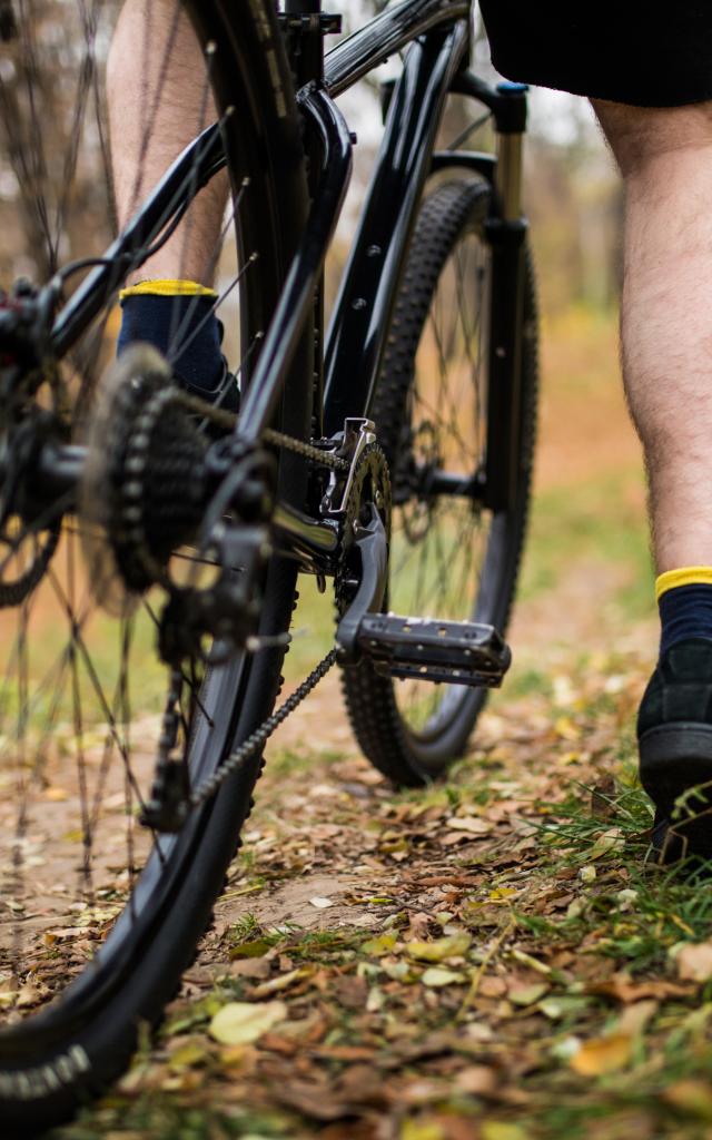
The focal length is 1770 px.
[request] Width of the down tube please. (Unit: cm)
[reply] 5
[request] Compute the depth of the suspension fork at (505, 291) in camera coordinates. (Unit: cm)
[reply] 212
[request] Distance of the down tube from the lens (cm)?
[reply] 166
